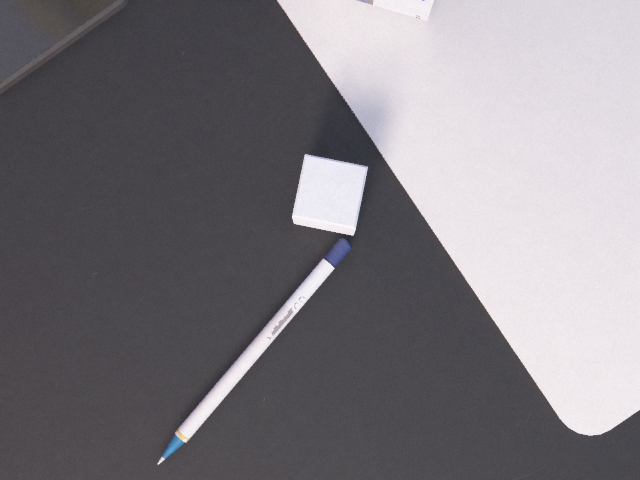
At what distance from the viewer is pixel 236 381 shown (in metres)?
0.40

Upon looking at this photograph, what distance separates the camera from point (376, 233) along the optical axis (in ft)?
1.34

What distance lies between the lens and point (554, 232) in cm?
40.6

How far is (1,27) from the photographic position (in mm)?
410

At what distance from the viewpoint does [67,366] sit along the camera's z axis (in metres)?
0.40

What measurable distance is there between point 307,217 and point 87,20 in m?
0.14

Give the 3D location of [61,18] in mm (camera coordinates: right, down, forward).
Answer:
(-122, -104, 410)

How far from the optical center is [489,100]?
41.2 centimetres

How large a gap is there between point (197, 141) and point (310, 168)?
64mm

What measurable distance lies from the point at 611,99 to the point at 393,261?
0.13 m

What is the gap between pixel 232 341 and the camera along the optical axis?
0.40m

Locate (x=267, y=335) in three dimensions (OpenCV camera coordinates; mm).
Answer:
(-24, 43, 397)

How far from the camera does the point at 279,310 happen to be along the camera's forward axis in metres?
0.40

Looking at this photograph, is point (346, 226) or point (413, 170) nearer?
point (346, 226)

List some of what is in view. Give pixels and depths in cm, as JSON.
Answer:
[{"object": "pen", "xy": [257, 346], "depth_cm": 39.6}]

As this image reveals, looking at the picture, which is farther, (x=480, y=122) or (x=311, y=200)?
(x=480, y=122)

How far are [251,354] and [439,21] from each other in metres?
0.18
